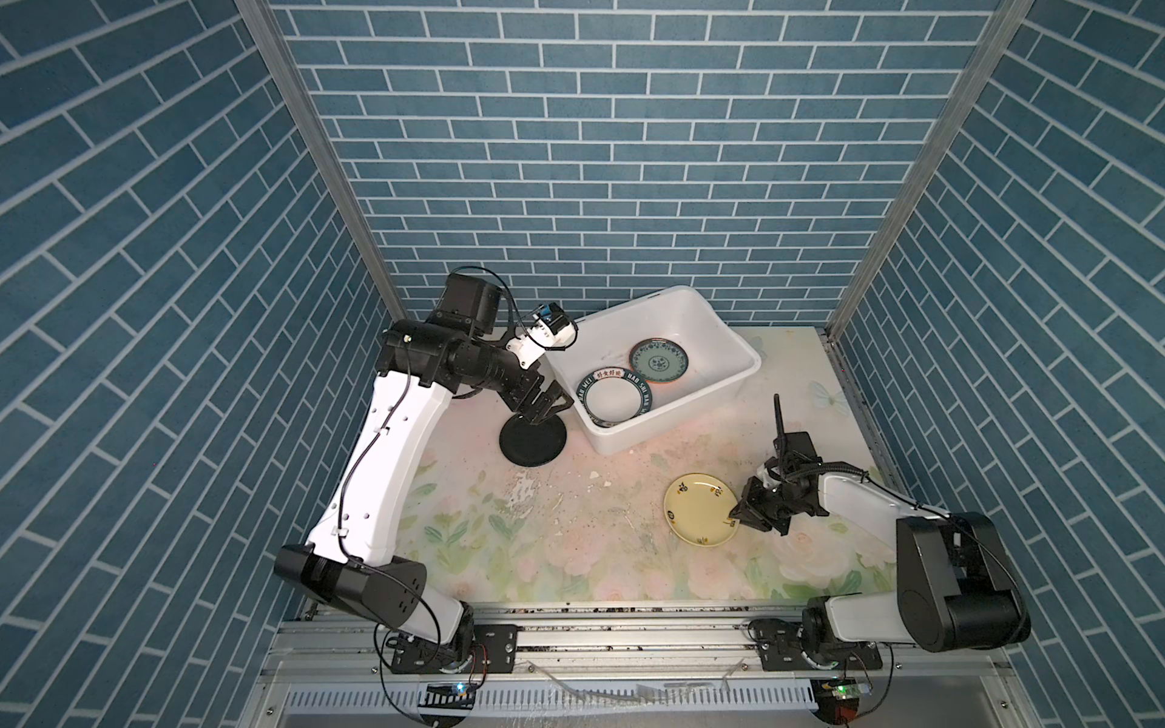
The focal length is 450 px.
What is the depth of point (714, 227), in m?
1.028
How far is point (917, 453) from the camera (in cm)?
95.0
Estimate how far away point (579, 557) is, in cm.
84.7
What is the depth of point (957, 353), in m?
0.844
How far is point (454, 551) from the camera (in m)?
0.861
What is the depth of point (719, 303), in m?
1.212
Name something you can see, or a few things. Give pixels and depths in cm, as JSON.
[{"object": "green rim plate", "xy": [611, 397], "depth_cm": 106.8}]
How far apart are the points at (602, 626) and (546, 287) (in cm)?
78.1
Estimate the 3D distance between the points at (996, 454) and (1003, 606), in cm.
43.7
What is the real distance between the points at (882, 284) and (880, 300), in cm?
3.9
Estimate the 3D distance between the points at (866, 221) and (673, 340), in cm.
52.2
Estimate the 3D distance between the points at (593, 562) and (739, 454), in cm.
39.8
